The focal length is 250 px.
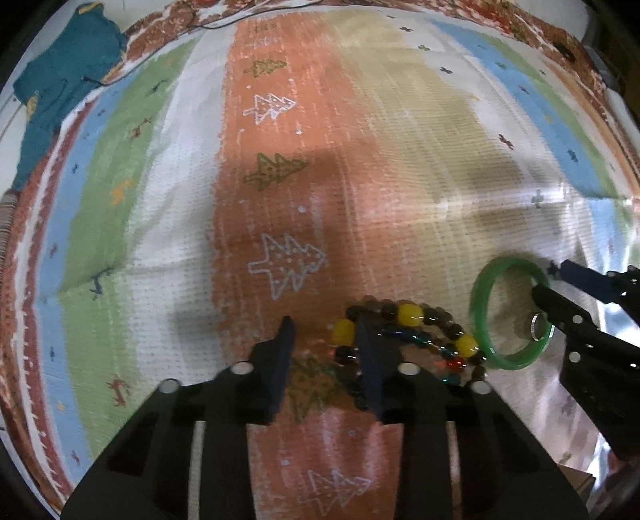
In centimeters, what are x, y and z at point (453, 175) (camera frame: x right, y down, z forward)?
(8.8, -6.0, 14.2)

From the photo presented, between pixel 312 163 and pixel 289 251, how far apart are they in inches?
2.37

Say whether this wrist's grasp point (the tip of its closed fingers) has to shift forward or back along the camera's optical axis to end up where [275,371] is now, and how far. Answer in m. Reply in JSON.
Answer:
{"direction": "back", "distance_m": 0.052}

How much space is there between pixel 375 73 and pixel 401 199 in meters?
0.144

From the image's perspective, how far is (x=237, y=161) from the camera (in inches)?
5.97

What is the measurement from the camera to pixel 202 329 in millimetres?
121

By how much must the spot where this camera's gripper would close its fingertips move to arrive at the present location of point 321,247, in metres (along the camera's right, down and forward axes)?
(-0.002, -0.044, 0.005)

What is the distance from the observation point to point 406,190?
14.1 centimetres

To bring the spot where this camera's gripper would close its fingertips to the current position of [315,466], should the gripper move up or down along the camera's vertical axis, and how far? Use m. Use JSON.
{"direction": "down", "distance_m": 0.074}

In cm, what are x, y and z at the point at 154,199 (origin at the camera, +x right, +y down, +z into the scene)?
(-12.5, -4.7, 14.5)

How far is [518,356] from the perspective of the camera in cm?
11.3

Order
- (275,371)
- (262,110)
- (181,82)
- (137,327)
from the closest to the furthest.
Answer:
(275,371) < (137,327) < (262,110) < (181,82)

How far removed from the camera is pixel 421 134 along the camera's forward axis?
0.154 meters

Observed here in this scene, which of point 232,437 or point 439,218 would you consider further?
point 439,218

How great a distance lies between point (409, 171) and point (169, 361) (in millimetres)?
189

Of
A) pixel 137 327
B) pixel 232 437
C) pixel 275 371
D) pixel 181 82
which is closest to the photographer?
pixel 232 437

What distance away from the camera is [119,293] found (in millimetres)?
124

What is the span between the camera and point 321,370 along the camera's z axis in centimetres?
11.8

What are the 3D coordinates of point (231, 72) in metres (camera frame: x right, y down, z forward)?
(-0.096, -0.196, 0.182)

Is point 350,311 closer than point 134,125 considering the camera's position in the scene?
Yes

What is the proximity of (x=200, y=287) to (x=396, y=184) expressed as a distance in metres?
0.131

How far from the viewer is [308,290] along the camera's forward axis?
0.129m

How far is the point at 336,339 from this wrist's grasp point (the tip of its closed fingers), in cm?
1.1

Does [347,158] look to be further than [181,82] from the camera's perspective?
No

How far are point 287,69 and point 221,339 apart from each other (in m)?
0.235

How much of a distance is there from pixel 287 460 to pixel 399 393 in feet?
0.268

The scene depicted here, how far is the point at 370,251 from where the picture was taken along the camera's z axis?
0.134 meters
